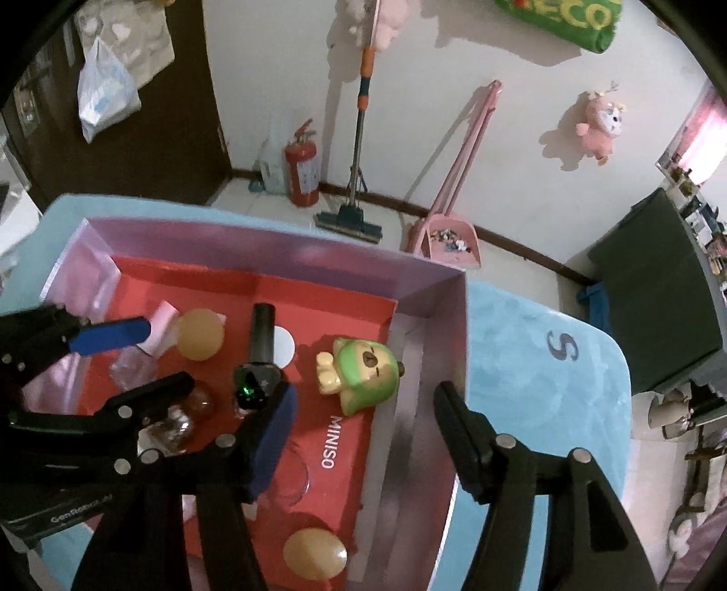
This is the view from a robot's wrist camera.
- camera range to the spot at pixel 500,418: 18.2 cm
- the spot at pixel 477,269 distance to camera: 111.8 cm
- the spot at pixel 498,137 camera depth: 73.5 cm
